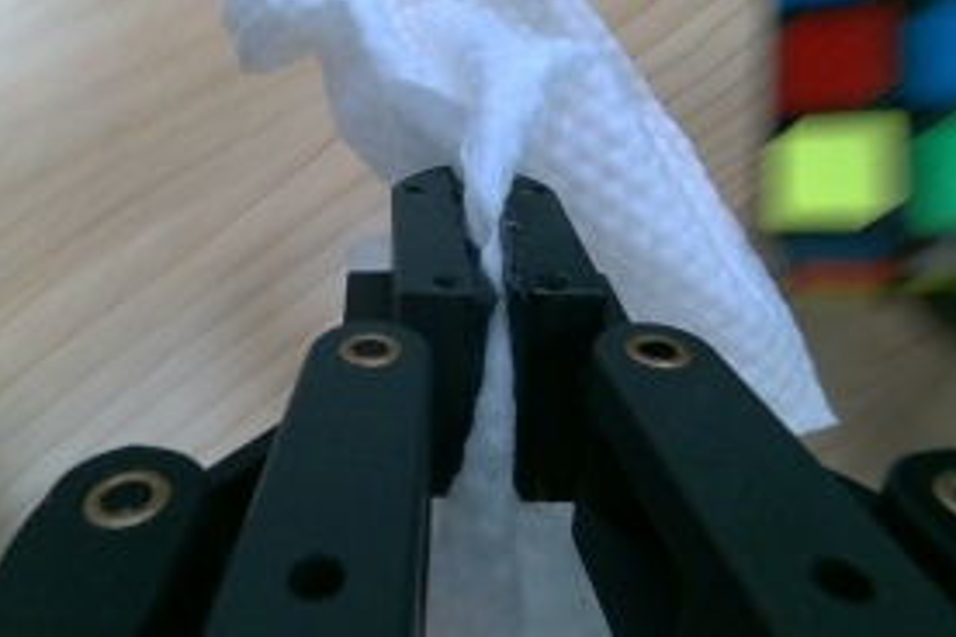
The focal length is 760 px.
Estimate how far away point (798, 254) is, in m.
0.114
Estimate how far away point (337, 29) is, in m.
0.122
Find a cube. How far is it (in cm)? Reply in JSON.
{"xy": [833, 164], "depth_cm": 10.8}
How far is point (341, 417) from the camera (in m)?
0.065
